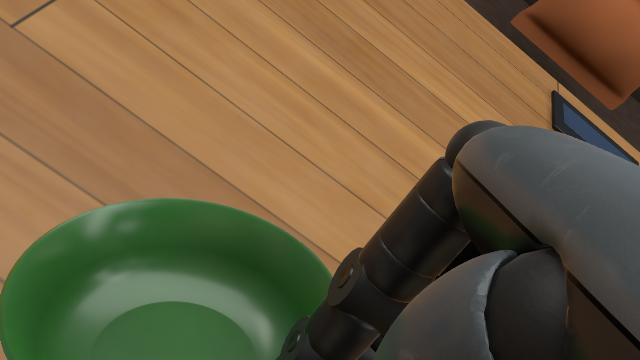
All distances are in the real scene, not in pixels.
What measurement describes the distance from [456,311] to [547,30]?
213.0 centimetres

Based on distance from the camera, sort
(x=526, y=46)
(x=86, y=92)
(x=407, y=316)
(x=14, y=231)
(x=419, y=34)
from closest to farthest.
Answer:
1. (x=407, y=316)
2. (x=14, y=231)
3. (x=86, y=92)
4. (x=419, y=34)
5. (x=526, y=46)

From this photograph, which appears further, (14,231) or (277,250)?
(14,231)

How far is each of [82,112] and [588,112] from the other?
0.958m

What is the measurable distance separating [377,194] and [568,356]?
1.814 feet

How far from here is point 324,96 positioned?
0.669 meters

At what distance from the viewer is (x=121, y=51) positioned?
53.1cm

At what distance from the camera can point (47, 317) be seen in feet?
0.642

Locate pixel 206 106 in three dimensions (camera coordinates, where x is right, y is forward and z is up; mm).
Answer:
(-105, 554, 68)

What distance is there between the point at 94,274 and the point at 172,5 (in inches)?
17.65

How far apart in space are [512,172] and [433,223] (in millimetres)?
36

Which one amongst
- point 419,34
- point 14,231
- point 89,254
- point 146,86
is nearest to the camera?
point 89,254

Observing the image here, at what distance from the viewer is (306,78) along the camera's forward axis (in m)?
0.669

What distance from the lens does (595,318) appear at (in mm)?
71

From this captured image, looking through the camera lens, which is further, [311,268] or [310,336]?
[311,268]

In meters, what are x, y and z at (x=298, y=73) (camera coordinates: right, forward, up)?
(-0.024, 0.666, 0.118)

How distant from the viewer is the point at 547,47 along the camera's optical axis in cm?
206.3

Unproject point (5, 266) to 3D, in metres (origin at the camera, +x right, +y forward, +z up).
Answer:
(-0.196, 0.373, -0.054)

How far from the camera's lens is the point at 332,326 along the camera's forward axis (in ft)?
0.502

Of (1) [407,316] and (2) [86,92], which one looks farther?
(2) [86,92]

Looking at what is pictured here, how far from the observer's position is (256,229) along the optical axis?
0.233m

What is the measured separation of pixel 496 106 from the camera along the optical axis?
0.911m

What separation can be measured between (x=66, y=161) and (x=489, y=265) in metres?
0.409
